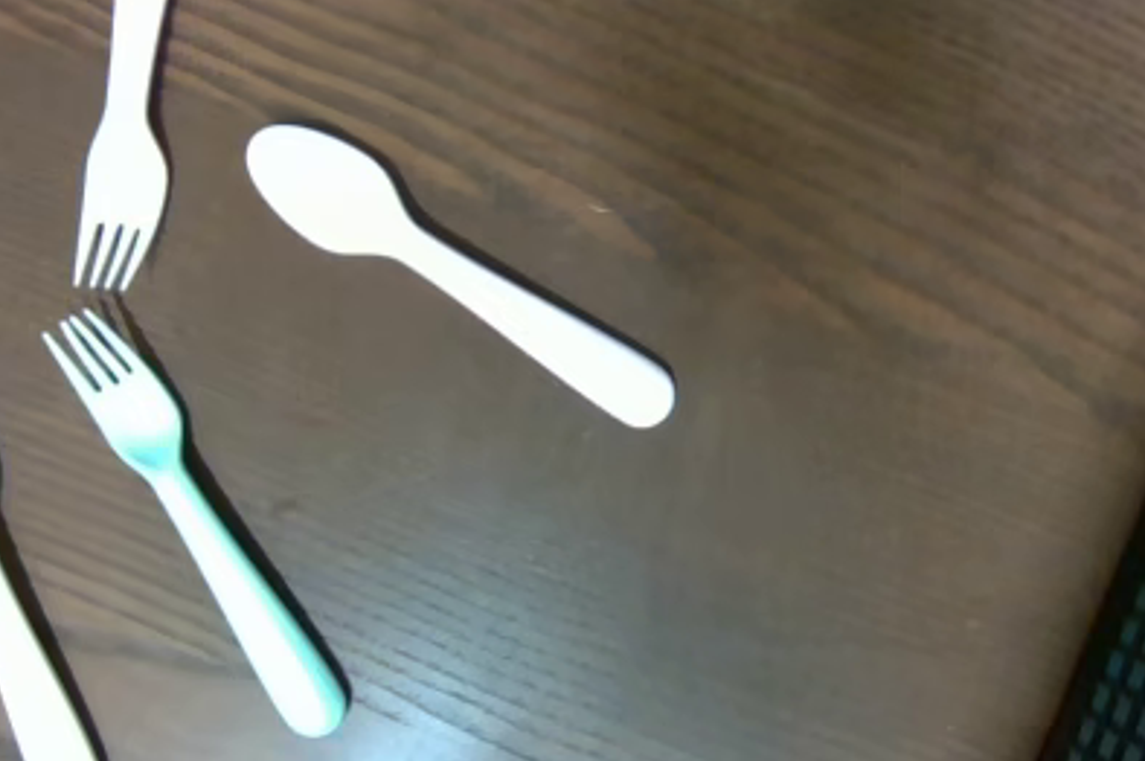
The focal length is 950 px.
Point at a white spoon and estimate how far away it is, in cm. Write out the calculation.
Pixel: (321, 181)
Opposite edges: (252, 139), (663, 413)
Apparent size = √((663 - 252)² + (413 - 139)²) = 494 px
Real size ≈ 16.4 cm
Depth = focal length · real size / apparent size = 950 · 16.4 / 494 = 31.5 cm
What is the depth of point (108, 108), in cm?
30.9
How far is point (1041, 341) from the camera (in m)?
0.327
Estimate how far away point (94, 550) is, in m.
0.323
